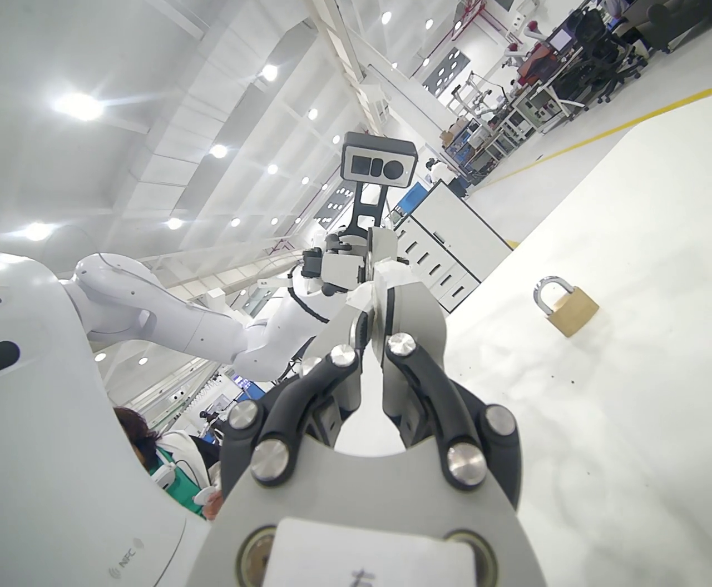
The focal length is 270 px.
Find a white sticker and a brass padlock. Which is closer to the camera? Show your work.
White sticker: at (310, 553), depth ~ 4.2 cm
Brass padlock: at (574, 308), depth ~ 26.0 cm
Comparison: 4.2 < 26.0
Closer to the camera: white sticker
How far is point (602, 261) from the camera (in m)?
0.298
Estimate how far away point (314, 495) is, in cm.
5.1
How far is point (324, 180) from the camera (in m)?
6.026
